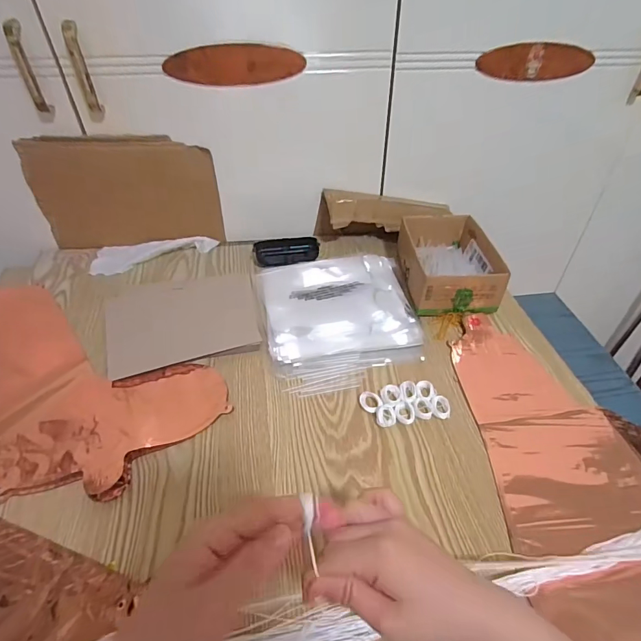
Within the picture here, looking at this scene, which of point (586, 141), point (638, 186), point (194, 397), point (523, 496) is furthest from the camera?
point (638, 186)

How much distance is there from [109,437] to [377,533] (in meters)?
0.339

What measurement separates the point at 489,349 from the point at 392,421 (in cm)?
19.0

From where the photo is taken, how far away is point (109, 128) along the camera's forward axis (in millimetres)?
658

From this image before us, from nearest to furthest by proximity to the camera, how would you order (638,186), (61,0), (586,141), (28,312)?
(61,0), (28,312), (586,141), (638,186)

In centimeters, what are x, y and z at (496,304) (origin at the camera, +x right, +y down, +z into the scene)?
(25.8, -2.3, 60.2)

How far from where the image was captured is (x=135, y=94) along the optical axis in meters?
0.628

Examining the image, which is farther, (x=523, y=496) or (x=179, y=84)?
(x=179, y=84)

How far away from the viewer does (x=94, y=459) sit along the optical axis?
44.0cm

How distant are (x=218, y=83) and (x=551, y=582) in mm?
734

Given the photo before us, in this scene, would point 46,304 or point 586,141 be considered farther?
point 586,141

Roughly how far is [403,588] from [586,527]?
258 millimetres

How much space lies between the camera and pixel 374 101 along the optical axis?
0.687m

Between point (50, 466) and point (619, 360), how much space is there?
4.296ft

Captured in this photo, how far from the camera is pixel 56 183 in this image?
2.297 ft

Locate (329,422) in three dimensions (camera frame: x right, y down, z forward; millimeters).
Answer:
(11, 121, 482)

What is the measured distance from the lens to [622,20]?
3.869ft

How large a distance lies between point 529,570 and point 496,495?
0.236 ft

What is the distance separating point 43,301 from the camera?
731 mm

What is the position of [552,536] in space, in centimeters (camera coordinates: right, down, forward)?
(22.4, 20.9, 38.5)

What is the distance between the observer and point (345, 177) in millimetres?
763

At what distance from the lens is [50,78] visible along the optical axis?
23.78 inches
